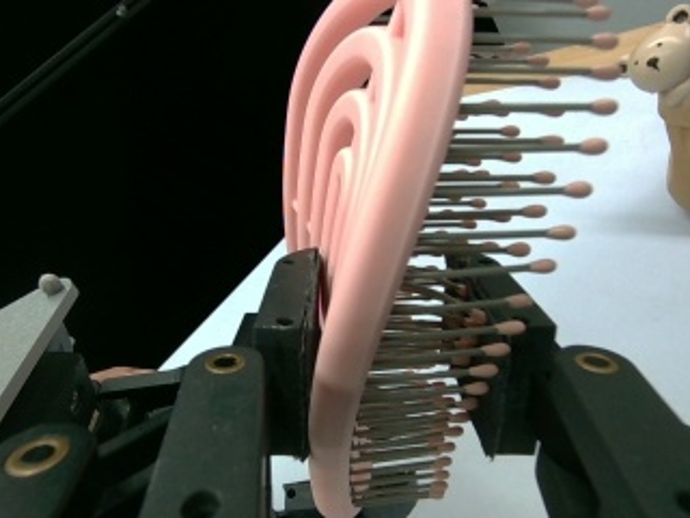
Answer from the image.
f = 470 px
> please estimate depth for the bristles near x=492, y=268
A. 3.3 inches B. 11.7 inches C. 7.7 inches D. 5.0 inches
A
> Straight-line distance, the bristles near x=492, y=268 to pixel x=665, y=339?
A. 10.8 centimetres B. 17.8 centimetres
B
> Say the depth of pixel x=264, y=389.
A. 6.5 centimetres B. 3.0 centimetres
A
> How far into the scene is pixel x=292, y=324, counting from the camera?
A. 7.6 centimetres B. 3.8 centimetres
A
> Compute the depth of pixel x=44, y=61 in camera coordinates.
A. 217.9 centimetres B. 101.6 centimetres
B
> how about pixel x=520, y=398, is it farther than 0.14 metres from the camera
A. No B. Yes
A
